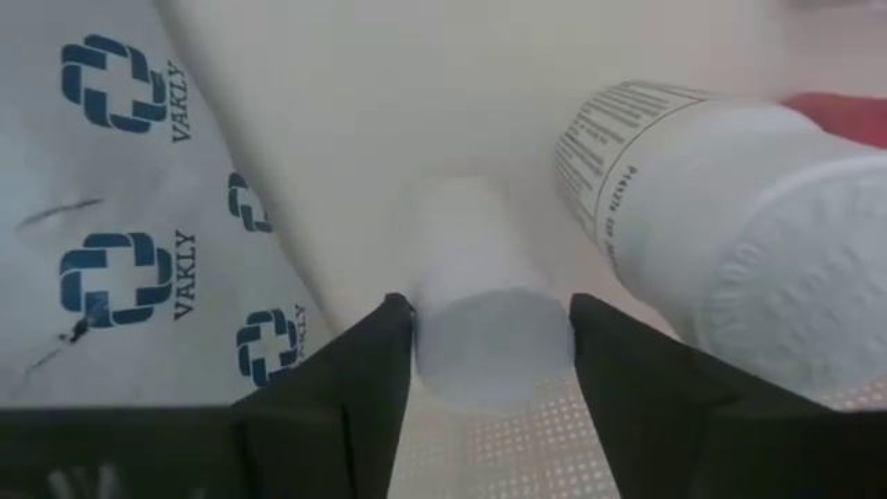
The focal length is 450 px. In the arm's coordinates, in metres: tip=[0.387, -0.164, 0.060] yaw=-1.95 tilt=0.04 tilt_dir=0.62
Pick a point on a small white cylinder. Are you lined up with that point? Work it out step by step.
Small white cylinder: at (488, 312)
Where the gripper would land: (486, 326)
Offset right in the image ≈ 0.000 m
Offset up in the image ≈ 0.012 m
Image right, in the arm's axes = (cos(yaw), sin(yaw)) = (cos(-1.95), sin(-1.95)) = (-0.370, -0.929)
Image up, in the arm's axes = (-sin(yaw), cos(yaw)) = (0.929, -0.370)
Move = offset right * image right + offset up * image up = 0.000 * (-0.370, -0.929) + 0.012 * (0.929, -0.370) = (0.011, -0.004) m
New position = tip + move = (0.387, -0.164) + (0.011, -0.004) = (0.398, -0.168) m
Distance to move = sqrt(0.011^2 + (-0.004)^2) = 0.012 m
Lined up (within 0.02 m)? 0.012 < 0.02, so yes
